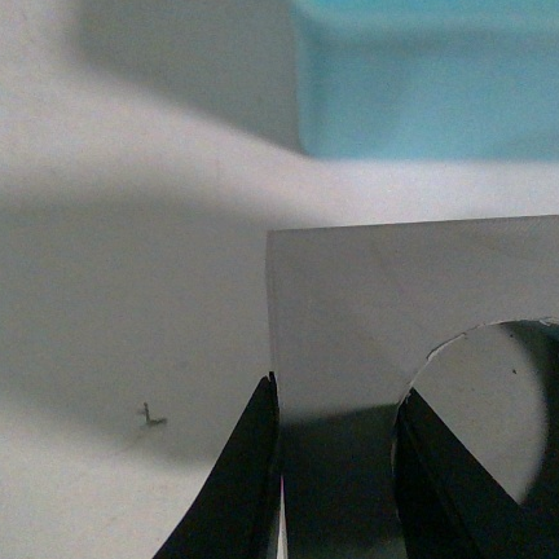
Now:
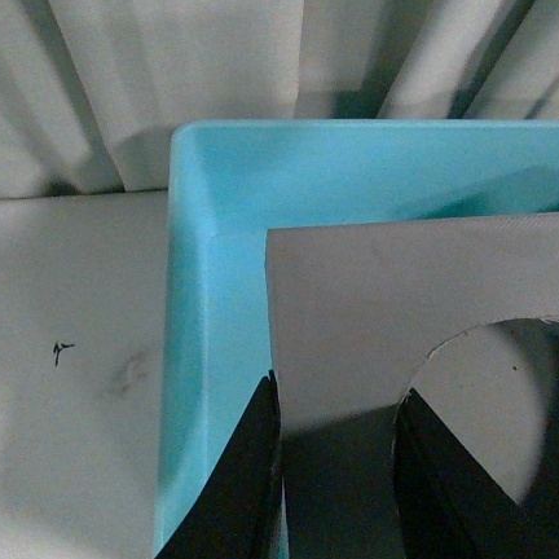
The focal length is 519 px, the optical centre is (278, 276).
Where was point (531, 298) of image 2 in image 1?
moved
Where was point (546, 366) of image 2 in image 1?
moved
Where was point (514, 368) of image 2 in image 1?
moved
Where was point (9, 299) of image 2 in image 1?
out of view
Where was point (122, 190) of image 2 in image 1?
out of view
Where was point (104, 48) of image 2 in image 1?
out of view
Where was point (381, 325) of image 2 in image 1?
moved
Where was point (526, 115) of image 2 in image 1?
out of view
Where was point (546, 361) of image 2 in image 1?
moved
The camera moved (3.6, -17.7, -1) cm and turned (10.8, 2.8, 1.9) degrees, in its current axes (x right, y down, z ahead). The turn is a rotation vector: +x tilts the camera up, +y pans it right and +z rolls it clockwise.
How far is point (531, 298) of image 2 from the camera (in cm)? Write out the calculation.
Same point in image 1: it moved, so can't triangulate
Depth ≈ 9.2 cm
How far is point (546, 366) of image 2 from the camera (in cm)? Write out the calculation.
Same point in image 1: it moved, so can't triangulate
Depth ≈ 10.6 cm
